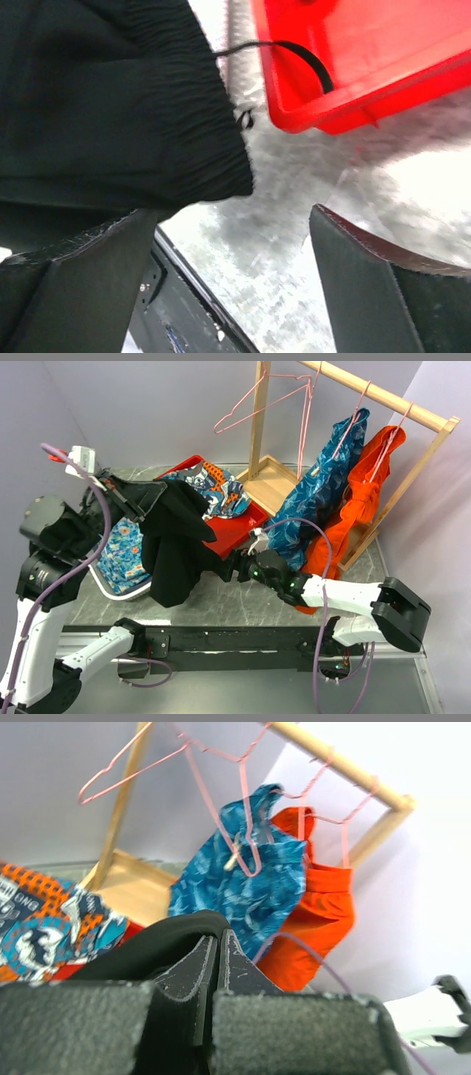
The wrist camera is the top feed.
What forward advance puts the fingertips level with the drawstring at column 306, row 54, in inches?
5.7 inches
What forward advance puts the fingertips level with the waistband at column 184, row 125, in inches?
1.3 inches
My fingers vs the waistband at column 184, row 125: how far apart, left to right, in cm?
Left by 2.4 centimeters
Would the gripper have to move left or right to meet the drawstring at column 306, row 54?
Right
